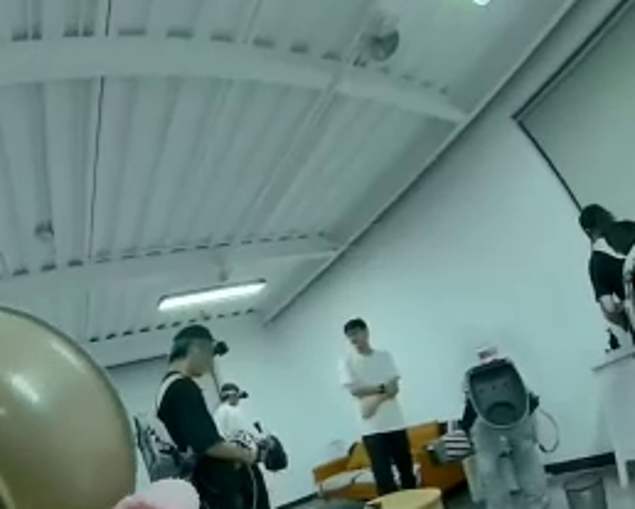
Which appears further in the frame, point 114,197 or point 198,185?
point 198,185

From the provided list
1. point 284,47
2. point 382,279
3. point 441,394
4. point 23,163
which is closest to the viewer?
point 23,163

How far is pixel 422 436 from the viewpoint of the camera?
11.544 ft

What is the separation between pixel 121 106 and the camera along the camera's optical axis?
1.948 m

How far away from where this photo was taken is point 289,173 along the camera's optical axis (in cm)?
327.0

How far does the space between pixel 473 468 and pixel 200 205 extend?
2.975 metres

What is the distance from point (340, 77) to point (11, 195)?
7.051 ft

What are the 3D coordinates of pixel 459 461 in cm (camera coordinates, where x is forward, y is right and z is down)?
(304.2, 131.5, 159.1)

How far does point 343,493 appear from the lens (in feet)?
12.160

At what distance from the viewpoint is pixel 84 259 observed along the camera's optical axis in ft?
9.180

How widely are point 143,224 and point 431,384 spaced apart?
3077 millimetres

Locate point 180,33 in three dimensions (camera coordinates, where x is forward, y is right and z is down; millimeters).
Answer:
(1823, -572, -1162)

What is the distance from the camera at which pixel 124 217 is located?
267.3 cm

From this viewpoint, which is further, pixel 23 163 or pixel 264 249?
pixel 264 249

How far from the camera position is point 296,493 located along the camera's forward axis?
14.384 ft

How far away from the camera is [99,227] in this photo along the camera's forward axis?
2.603 m

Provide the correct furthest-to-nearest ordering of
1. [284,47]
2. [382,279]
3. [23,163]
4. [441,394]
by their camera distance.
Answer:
[382,279] > [441,394] > [284,47] > [23,163]

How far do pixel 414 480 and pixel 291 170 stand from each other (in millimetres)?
2770

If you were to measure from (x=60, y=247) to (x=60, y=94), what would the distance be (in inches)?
53.66

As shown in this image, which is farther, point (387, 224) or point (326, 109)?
point (387, 224)

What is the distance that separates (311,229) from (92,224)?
7.694 feet

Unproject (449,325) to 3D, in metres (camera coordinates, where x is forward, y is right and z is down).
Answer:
(3.717, 1.242, 0.602)

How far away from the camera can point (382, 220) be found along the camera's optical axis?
14.048ft
